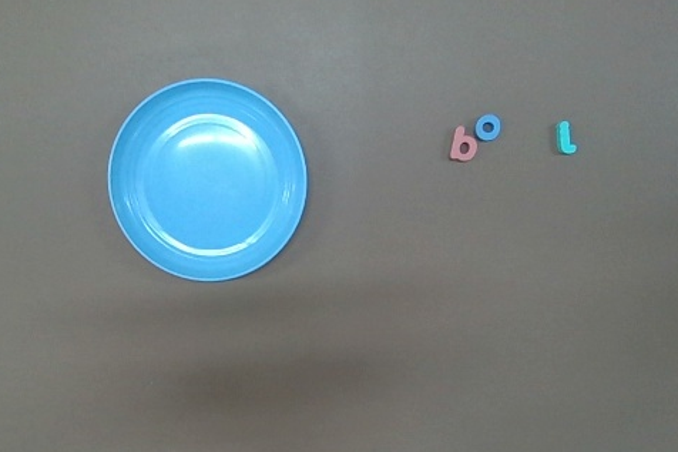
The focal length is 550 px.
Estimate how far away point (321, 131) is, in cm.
55.8
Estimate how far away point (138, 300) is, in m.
0.60
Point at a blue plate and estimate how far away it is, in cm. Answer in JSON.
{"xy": [208, 180], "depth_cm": 56.5}
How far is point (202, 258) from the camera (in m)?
0.58
